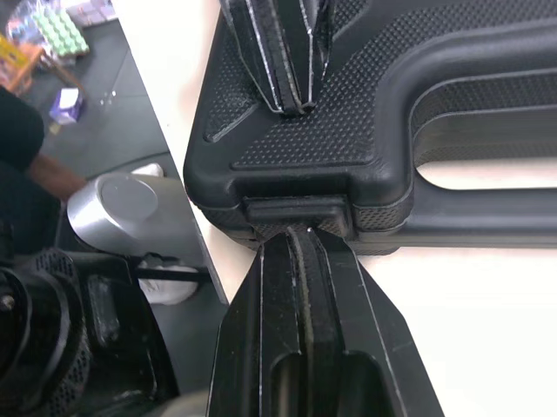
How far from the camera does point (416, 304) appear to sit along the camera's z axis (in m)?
0.109

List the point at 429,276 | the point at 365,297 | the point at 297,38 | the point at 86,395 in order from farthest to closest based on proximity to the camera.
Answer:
1. the point at 86,395
2. the point at 429,276
3. the point at 297,38
4. the point at 365,297

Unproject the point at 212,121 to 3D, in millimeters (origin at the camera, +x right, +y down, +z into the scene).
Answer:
(-20, -27, 103)

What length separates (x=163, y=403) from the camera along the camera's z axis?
25.7cm

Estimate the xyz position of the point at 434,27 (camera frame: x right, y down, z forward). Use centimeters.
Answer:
(4.2, -5.0, 9.1)

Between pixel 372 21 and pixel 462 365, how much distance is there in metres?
0.103

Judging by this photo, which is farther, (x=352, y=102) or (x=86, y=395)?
(x=86, y=395)

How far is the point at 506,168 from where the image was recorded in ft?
0.393

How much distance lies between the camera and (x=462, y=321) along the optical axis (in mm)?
103

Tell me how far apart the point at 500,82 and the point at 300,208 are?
6.5 cm

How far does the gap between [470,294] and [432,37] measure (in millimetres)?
77

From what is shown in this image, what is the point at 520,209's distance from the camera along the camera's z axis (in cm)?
8.9

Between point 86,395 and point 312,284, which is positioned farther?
point 86,395

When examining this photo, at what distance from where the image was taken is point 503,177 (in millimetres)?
118

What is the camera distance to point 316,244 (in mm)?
82

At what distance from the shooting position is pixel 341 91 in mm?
92

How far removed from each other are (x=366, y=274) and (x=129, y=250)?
0.302 meters

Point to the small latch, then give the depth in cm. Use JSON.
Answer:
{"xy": [296, 209], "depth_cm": 9.2}
